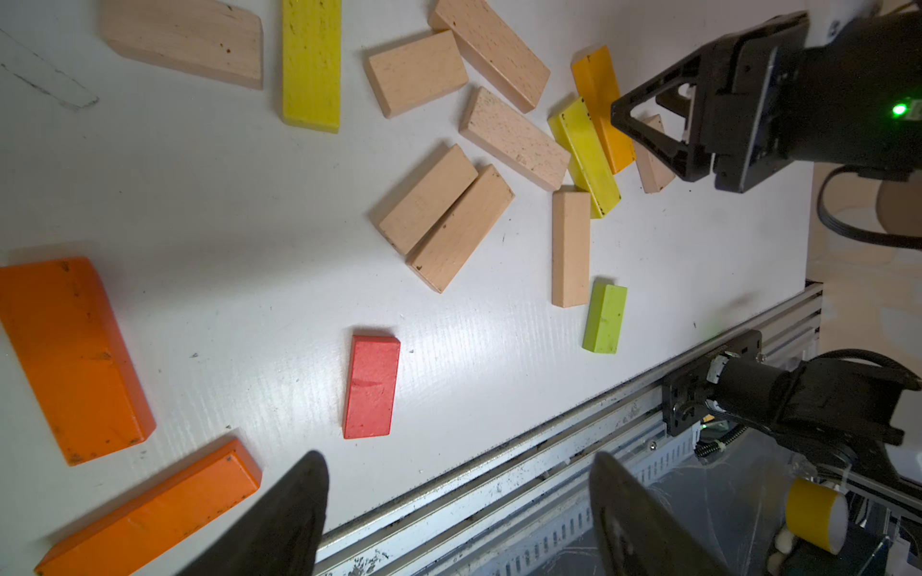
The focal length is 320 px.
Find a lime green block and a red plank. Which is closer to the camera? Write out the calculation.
Lime green block: pixel (610, 296), depth: about 28.8 cm
Red plank: pixel (376, 353), depth: about 20.2 cm
Compare the depths: 20.2 < 28.8
Closer to the camera: red plank
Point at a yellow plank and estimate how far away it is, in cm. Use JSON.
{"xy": [312, 18], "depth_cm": 16.8}
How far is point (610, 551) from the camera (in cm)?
8.2
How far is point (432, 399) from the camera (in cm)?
23.8
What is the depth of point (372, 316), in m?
0.212
